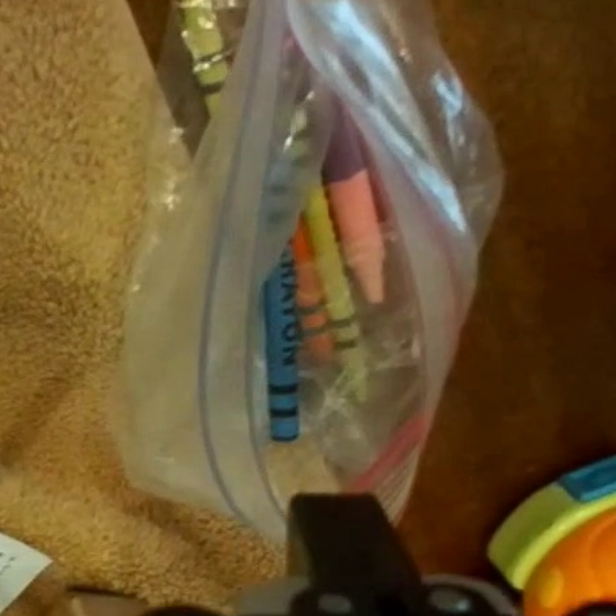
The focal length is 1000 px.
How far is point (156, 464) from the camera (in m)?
0.274
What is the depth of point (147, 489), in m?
0.284
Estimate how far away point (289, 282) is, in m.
0.248
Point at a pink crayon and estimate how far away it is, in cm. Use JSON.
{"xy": [345, 162], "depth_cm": 23.4}
